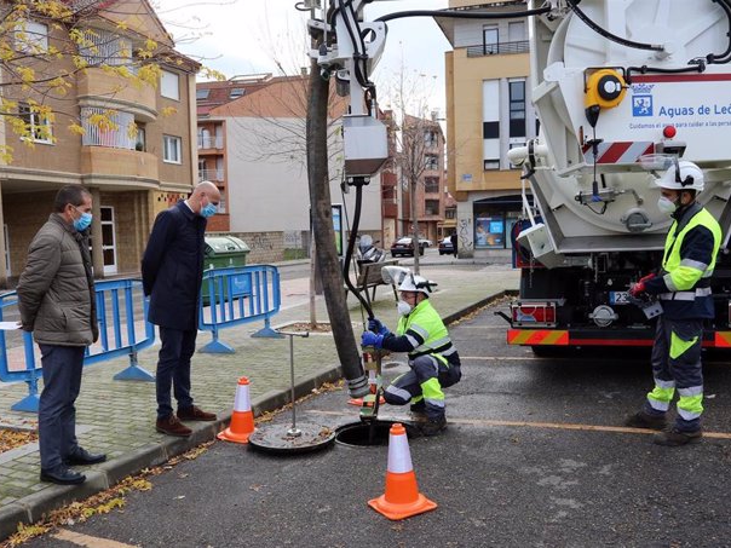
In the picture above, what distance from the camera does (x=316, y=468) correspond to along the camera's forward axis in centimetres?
461

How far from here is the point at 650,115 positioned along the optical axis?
5.56 m

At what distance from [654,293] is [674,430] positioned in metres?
0.99

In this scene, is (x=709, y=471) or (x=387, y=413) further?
(x=387, y=413)

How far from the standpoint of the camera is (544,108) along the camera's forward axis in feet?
19.9

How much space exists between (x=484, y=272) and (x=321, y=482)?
65.9ft

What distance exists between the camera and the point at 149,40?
593 centimetres

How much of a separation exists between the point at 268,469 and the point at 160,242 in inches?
72.2

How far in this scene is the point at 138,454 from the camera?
462 centimetres

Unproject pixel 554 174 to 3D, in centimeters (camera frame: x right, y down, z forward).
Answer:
(175, -92, 628)

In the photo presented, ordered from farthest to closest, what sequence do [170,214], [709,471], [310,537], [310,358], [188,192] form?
[188,192] → [310,358] → [170,214] → [709,471] → [310,537]

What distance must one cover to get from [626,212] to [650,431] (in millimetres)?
2036

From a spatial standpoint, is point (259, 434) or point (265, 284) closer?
point (259, 434)

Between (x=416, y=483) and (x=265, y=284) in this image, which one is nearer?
(x=416, y=483)

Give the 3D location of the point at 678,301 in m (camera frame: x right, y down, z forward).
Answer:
(2.25, 0.20, 4.87)

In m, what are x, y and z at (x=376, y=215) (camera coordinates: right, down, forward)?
(1.03, -5.16, 60.65)

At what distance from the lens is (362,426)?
5.38 m

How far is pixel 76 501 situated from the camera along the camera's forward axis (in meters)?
4.08

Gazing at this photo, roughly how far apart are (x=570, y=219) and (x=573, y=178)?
0.47 metres

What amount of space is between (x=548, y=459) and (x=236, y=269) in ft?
17.5

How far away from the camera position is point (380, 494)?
162 inches

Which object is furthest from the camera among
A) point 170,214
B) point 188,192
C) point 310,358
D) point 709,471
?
point 188,192

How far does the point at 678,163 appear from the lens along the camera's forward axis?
16.6 feet
